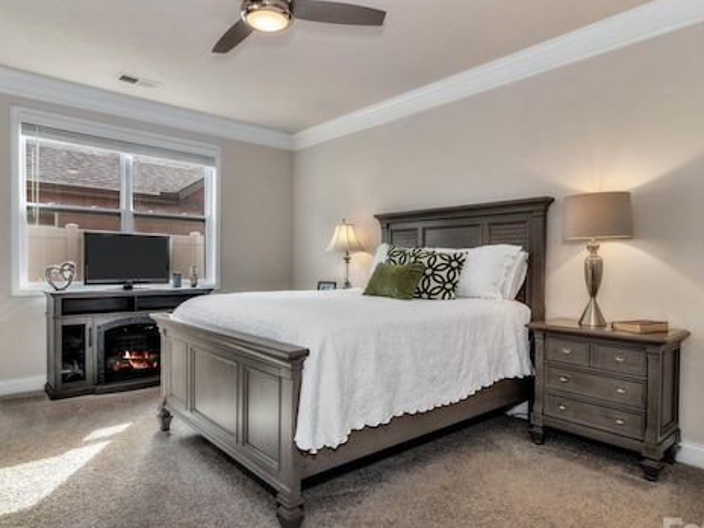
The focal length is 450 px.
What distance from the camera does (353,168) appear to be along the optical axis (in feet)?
15.9

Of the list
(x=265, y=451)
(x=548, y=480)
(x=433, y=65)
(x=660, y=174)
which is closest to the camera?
(x=265, y=451)

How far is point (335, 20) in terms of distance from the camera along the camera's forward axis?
7.33ft

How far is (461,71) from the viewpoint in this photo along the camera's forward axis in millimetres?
3737

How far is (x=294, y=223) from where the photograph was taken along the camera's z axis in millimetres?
5601

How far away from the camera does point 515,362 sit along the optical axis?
2.96 meters

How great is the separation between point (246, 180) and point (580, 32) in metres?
3.48

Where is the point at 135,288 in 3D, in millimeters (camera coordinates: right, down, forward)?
(-2108, 239, 4307)

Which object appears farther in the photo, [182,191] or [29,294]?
[182,191]

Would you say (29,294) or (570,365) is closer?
(570,365)

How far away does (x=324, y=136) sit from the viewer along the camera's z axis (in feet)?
16.9

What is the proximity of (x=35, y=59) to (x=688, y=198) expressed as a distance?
456 centimetres

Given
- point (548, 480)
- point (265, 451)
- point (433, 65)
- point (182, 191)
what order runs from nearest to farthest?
point (265, 451)
point (548, 480)
point (433, 65)
point (182, 191)

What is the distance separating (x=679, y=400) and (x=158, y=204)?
4.64m

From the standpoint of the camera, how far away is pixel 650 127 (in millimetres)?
2871

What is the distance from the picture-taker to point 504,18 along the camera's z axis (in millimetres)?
2936

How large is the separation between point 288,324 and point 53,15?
2.52 m

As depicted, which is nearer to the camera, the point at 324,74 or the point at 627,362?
the point at 627,362

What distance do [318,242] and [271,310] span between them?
3.05m

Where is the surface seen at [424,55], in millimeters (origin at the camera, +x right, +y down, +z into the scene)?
(524, -1523, 3410)

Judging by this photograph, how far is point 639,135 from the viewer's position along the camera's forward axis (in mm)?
2911

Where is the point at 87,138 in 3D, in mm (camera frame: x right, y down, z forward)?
(-2430, -1144, 4101)

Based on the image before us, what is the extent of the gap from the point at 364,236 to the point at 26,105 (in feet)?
10.5
